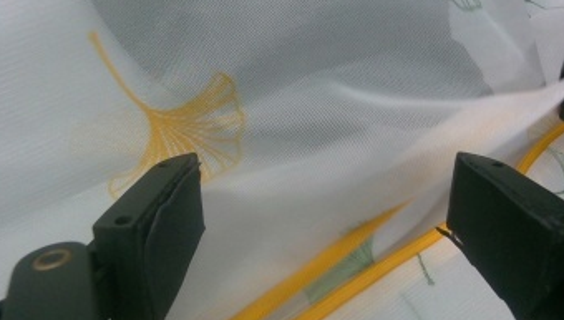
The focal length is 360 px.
camera-to-point (264,62) distance	17 cm
point (92,138) depth from viewpoint	14 cm
point (151,87) depth from viewpoint	16 cm
farther of point (209,216) and point (311,62)	point (311,62)
point (171,133) z distance from camera	15 cm
3D dist point (209,216) to point (392,164)	9 cm
